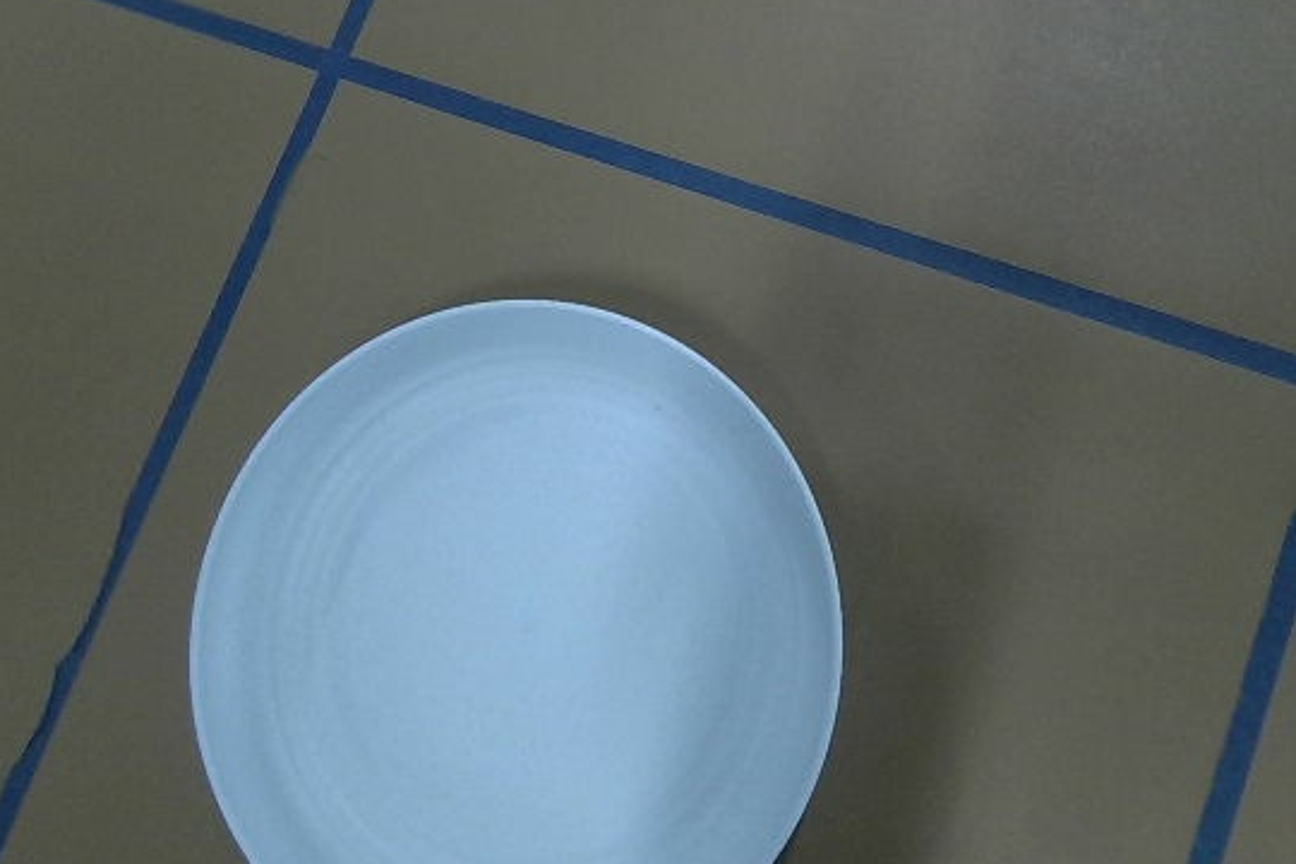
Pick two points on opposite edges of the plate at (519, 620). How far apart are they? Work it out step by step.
True size ~ 22.7 cm
Edge pixels: (198, 595), (836, 595)
Size in the image = 836 - 198 = 638 px
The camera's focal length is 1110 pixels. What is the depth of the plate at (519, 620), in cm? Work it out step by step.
Depth = focal length * true size / size in the image = 1110 * 22.7 / 638 = 39.5 cm
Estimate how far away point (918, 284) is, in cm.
40.4
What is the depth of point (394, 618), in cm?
40.0
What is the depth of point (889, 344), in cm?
40.2
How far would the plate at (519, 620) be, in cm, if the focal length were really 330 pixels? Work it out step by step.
Depth = focal length * true size / size in the image = 330 * 22.7 / 638 = 11.7 cm
